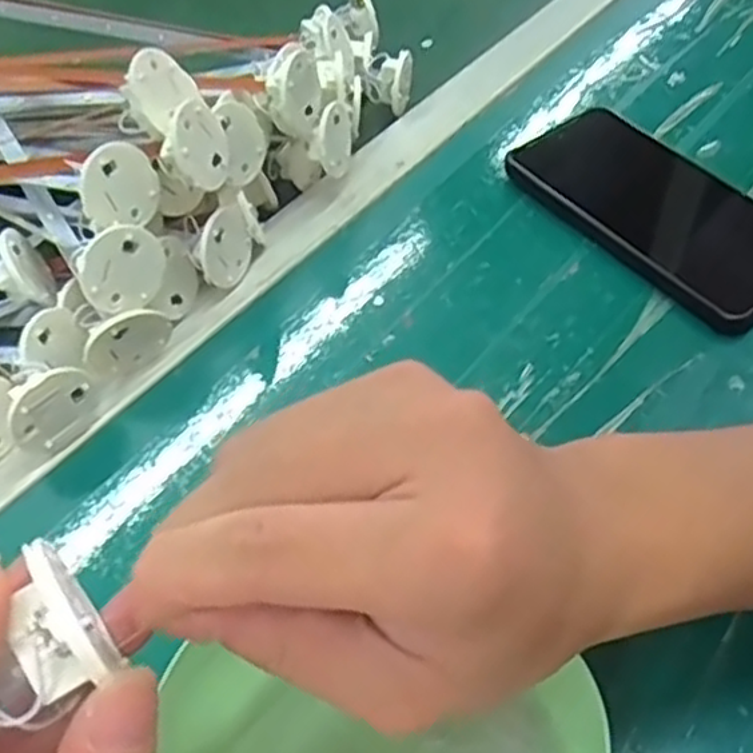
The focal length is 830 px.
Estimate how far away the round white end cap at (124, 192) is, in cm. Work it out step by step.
Endpoints: (119, 141), (119, 224)
Real span ~ 3.7 cm
Span in the image = 224 - 141 = 83 px
Depth = focal length * real span / span in the image = 830 * 3.7 / 83 = 37.0 cm
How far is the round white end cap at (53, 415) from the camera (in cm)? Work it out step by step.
Endpoints: (9, 409), (96, 409)
Real span ~ 3.7 cm
Span in the image = 96 - 9 = 87 px
Depth = focal length * real span / span in the image = 830 * 3.7 / 87 = 35.3 cm
